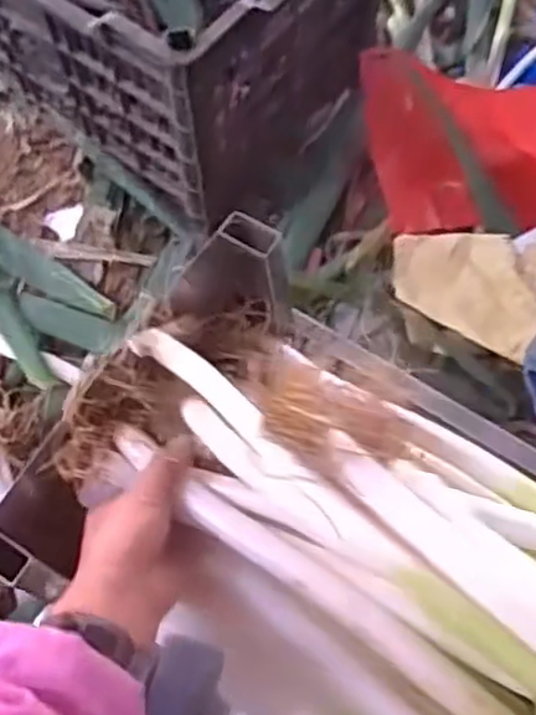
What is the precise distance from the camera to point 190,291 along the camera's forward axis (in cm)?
59.5

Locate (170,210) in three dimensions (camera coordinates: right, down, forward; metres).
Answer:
(-0.110, -0.161, 0.920)

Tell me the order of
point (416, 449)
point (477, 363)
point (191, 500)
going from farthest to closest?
1. point (477, 363)
2. point (416, 449)
3. point (191, 500)

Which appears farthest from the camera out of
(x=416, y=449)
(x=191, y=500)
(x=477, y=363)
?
(x=477, y=363)

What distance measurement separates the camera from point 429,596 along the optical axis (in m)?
0.458

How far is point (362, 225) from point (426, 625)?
1.793ft

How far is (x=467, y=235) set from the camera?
0.864 meters

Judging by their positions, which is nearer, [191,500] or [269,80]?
[191,500]

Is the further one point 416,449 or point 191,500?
point 416,449

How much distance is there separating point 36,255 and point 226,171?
237mm

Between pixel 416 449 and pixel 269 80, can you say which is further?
pixel 269 80

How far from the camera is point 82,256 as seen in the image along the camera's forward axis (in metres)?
0.914

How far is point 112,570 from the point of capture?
0.452 meters

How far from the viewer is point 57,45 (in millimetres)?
825

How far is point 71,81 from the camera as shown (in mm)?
866

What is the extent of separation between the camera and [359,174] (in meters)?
0.944

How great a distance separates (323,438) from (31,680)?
0.205 meters

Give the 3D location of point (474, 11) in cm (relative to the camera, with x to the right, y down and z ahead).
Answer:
(25.0, -41.2, 100.6)

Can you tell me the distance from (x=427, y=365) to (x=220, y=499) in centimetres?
41.2

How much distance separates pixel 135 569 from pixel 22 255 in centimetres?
55.0

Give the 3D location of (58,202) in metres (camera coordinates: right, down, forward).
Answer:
(-0.239, -0.172, 0.933)

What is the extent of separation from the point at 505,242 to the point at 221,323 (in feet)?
1.272

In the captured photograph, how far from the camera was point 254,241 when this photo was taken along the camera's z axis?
572 mm
